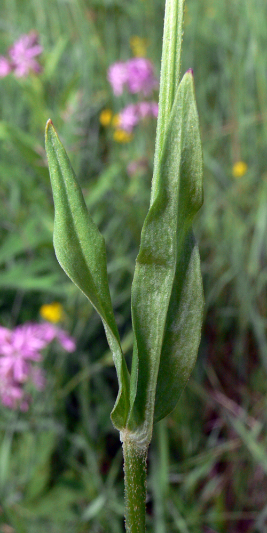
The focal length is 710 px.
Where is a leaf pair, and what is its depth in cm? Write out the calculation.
Location: (152, 274)
Edge pixels: (147, 444), (184, 77)
Size in the image = √((184 − 147)² + (444 − 77)²) = 369 px
Actual size ≈ 7.3 cm
Depth = focal length × actual size / size in the image = 710 × 7.3 / 369 = 14.0 cm
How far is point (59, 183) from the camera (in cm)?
13.9
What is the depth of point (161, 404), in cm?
14.4
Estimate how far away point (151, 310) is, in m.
0.139
